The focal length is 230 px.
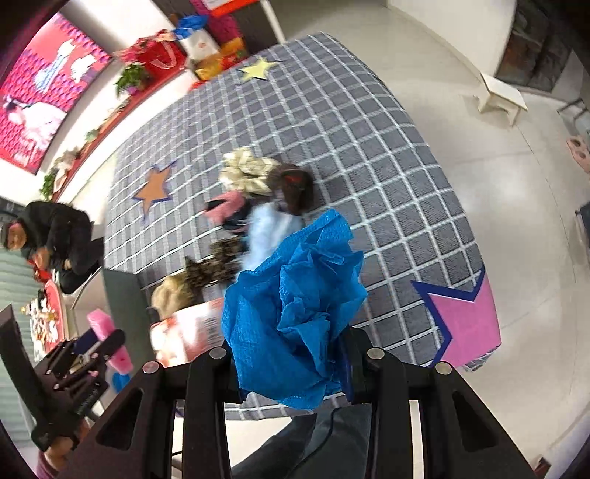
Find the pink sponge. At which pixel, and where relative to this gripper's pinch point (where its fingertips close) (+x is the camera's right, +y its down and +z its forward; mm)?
[121,361], offset (-193, 83, 42)

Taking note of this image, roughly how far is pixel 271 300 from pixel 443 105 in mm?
1366

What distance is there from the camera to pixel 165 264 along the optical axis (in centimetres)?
38.4

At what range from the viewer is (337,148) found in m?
0.330

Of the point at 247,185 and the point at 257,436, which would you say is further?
the point at 257,436

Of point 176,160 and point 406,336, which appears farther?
point 176,160

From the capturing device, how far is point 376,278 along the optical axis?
284 millimetres

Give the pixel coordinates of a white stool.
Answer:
(501, 98)

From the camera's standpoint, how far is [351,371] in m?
0.069

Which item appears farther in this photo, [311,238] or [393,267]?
[393,267]

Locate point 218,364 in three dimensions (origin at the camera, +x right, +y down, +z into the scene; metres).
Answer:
(-0.028, 0.040, 0.071)

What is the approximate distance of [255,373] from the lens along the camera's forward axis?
71mm

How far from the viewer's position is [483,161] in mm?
752

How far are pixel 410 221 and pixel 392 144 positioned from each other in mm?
126

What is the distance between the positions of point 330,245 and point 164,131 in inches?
24.11

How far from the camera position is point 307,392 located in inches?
3.31

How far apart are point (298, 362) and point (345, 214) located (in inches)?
10.20

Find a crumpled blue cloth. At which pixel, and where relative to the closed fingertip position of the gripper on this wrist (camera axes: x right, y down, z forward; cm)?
[295,313], offset (-0.2, -1.3, -4.4)

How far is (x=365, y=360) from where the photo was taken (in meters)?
0.073

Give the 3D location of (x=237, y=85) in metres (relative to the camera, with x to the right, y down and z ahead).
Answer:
(-0.145, -0.403, 0.430)
